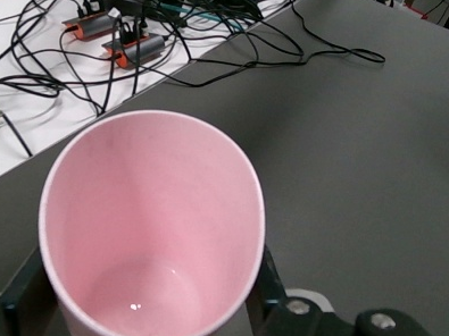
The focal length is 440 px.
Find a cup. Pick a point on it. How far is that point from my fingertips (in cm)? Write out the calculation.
Where the fingertips would meet: at (152, 283), depth ≈ 16.4 cm
Cup: at (151, 208), depth ≈ 17.9 cm
Forward = object depth - fingertip depth = 17.9 - 16.4 = 1.5 cm
Right of the fingertips ≈ -0.1 cm
Down from the fingertips ≈ -2.5 cm
Total distance = sqrt(forward^2 + right^2 + down^2) = sqrt(1.5^2 + (-0.1)^2 + (-2.5)^2) = 2.9 cm
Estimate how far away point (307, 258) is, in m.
0.494
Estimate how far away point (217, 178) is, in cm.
15.8
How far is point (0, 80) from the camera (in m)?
0.668
